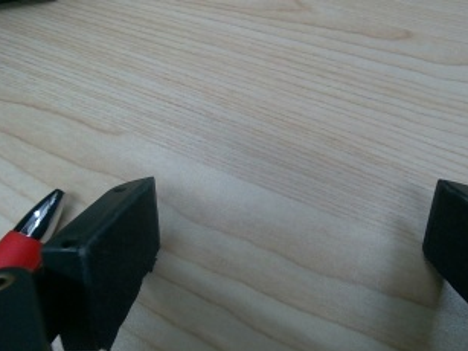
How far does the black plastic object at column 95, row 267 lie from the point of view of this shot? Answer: about 6.0 centimeters
